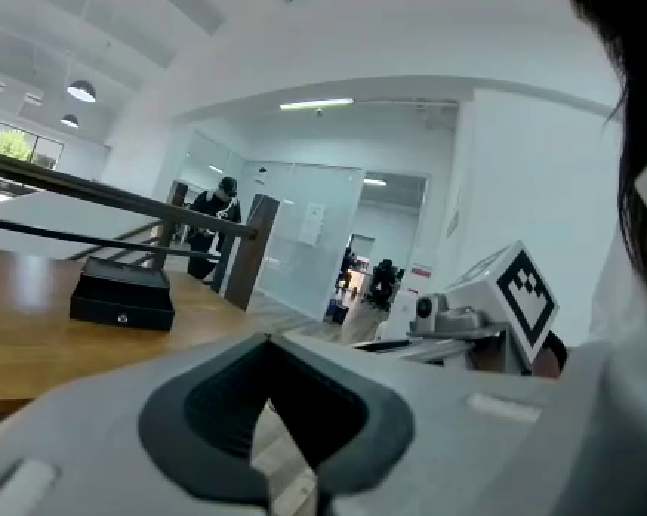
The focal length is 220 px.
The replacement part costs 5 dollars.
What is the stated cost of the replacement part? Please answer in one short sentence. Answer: The replacement part costs 5 dollars.
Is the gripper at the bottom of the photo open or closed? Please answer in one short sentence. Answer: The gripper is open.
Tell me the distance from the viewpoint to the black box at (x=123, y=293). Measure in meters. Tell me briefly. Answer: Along the camera's viewing axis, the black box at (x=123, y=293) is 0.44 m out.
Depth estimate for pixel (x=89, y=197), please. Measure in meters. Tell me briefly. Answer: In this image, the depth of pixel (x=89, y=197) is roughly 0.52 m.
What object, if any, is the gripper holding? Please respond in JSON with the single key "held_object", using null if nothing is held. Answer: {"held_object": null}
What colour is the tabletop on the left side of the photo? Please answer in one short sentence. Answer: The tabletop is a light wooden brown.
